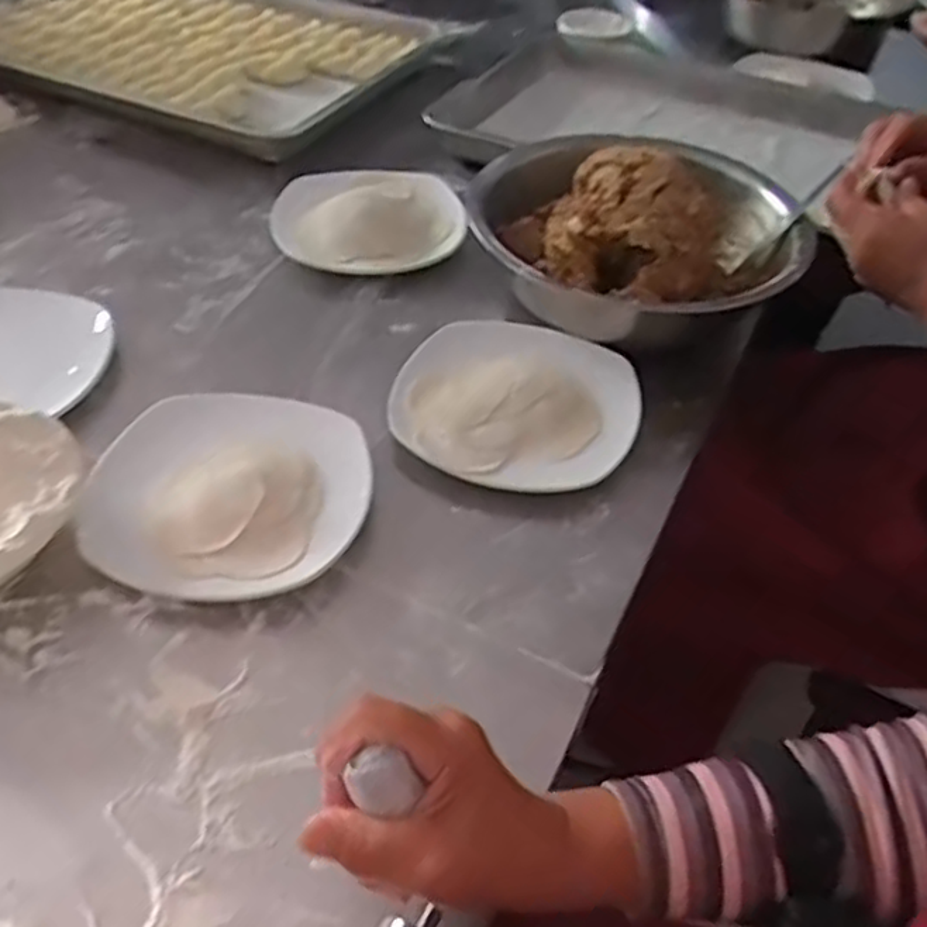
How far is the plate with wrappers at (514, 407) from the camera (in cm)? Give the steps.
Opposite edges: (386, 407), (642, 407)
Real size ≈ 19.9 cm
Size in pixels = 642 - 386 = 256 px
Focal length ≈ 870 px
Distance = focal length · real size / size in pixels = 870 · 19.9 / 256 = 67.6 cm
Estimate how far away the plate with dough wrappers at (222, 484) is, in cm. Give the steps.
Opposite edges: (76, 499), (371, 499)
Real size ≈ 19.7 cm
Size in pixels = 371 - 76 = 295 px
Distance = focal length · real size / size in pixels = 870 · 19.7 / 295 = 58.1 cm
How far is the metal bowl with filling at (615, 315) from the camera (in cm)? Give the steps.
Opposite edges: (468, 229), (814, 255)
Real size ≈ 30.6 cm
Size in pixels = √((814 - 468)² + (255 - 229)²) = 347 px
Distance = focal length · real size / size in pixels = 870 · 30.6 / 347 = 76.7 cm
